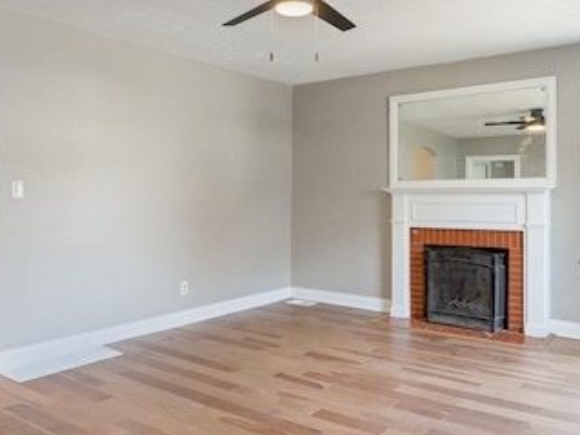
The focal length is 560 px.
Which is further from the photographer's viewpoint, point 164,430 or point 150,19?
point 150,19

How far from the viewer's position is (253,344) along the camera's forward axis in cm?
470

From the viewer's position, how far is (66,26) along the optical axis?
169 inches

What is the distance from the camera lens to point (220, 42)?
482 cm

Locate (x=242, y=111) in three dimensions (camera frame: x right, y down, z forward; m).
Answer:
(-0.53, -1.15, 6.07)

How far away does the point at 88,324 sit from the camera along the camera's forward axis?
4.56 metres

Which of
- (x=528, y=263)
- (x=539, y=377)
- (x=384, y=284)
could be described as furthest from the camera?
(x=384, y=284)

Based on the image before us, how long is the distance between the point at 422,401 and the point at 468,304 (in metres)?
2.16

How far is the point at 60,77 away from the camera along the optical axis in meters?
4.28

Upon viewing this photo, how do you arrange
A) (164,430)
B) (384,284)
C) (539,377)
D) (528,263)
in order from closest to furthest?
(164,430)
(539,377)
(528,263)
(384,284)

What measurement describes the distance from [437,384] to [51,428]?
2.39m

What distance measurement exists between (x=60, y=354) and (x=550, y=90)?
471cm

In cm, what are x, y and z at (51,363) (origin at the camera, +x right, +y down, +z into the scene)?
(-177, 107, 409)

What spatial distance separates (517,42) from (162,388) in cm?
402

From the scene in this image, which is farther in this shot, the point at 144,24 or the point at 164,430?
the point at 144,24

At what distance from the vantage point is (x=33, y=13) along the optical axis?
159 inches

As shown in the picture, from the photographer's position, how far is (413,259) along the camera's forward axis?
19.0 feet

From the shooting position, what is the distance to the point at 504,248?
5.29 meters

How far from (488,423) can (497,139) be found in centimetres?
303

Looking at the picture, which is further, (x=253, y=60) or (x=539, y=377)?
(x=253, y=60)

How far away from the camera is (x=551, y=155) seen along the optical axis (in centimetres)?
509

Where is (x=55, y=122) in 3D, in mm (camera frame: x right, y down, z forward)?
(-1824, -733, 4257)

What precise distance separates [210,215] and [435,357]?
259cm
